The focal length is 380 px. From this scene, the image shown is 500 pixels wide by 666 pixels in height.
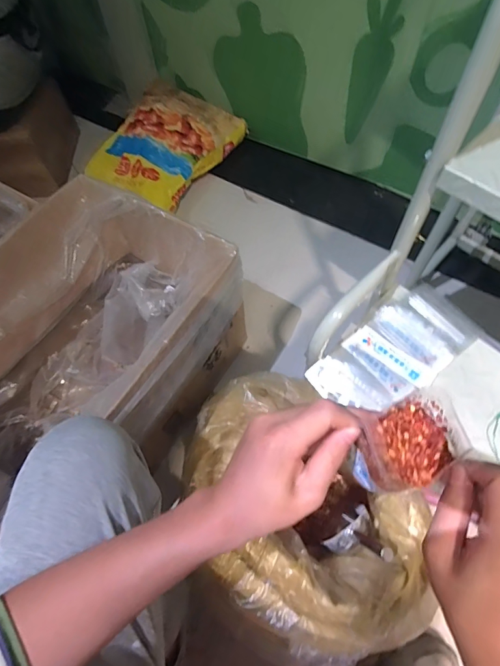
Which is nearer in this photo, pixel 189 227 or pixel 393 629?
pixel 393 629

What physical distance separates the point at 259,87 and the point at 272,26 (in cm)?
14.5

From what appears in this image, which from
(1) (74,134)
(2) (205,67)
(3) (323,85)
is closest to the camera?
(3) (323,85)

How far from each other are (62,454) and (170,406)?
0.280m

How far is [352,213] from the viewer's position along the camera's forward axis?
1106mm

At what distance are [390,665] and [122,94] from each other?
1749mm

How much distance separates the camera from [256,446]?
0.274 m

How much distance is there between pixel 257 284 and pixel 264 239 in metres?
0.126

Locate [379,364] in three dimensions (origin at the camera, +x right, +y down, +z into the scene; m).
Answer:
(0.197, 0.048, 0.585)

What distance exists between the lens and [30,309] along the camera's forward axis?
68.7cm

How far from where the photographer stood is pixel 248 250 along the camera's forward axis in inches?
38.45

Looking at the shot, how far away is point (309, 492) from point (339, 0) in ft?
3.467

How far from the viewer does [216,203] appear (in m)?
1.120

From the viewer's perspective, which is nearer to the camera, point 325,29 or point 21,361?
point 21,361

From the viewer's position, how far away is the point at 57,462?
35.2 cm

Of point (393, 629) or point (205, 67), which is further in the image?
point (205, 67)

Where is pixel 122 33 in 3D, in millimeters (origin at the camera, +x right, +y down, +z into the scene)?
(-394, -928, 1185)

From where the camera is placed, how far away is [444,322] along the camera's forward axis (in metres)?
0.603

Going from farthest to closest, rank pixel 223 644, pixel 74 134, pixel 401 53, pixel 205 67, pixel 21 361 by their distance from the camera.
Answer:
pixel 74 134
pixel 205 67
pixel 401 53
pixel 21 361
pixel 223 644

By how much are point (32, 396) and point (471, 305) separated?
1039mm

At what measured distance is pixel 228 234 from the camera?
1.017 m

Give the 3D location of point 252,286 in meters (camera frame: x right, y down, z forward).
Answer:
(0.007, -0.117, 0.964)

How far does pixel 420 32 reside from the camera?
79.6 cm
